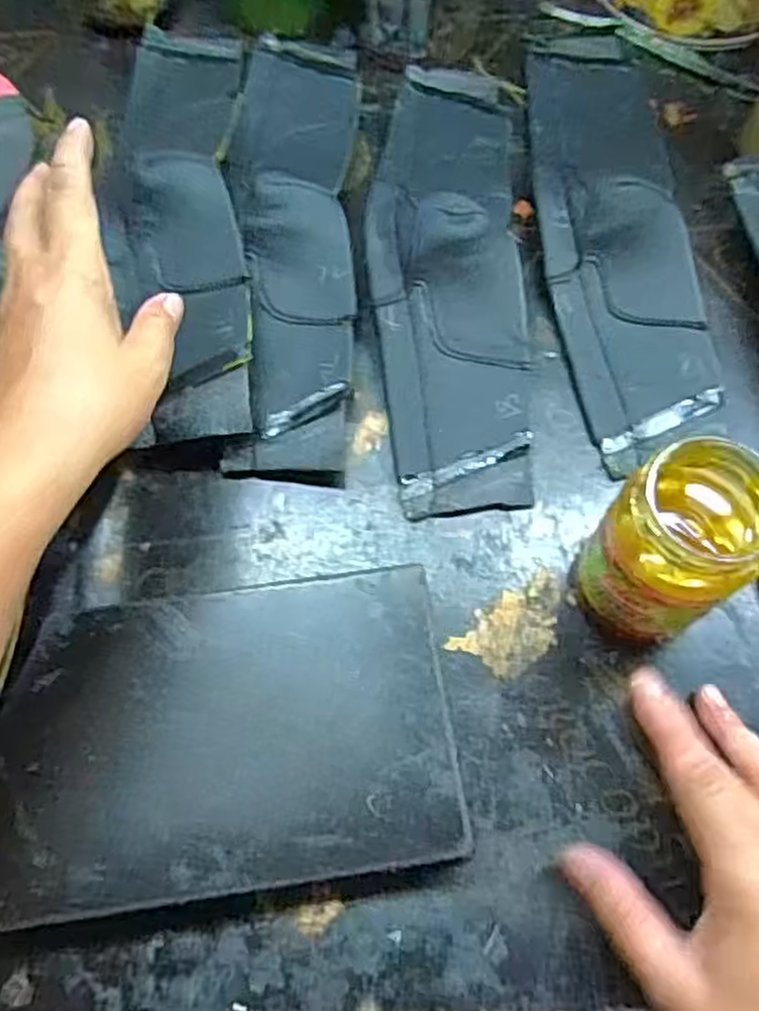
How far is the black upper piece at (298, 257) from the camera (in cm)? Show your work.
Endpoints: (298, 44), (287, 472)
Actual span ≈ 25.9 cm
Span in the image = √((298 - 287)² + (472 - 44)²) = 428 px
Focal length ≈ 760 px
Distance = focal length × actual span / span in the image = 760 × 25.9 / 428 = 46.0 cm
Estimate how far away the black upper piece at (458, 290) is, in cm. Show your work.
Endpoints: (427, 71), (466, 513)
Actual span ≈ 25.8 cm
Span in the image = √((466 - 427)² + (513 - 71)²) = 444 px
Distance = focal length × actual span / span in the image = 760 × 25.8 / 444 = 44.2 cm
